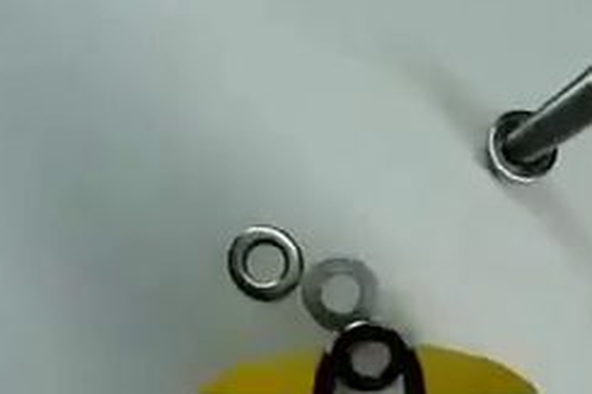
Q1. Does a 3 centimeters opening suffice to grasp the small steel washer seen at <257, 238> across its width?
A1. Yes

Q2. Quick one: depth of the small steel washer seen at <257, 238>? Report lengths in cm.
A2. Approx. 13.1 centimeters

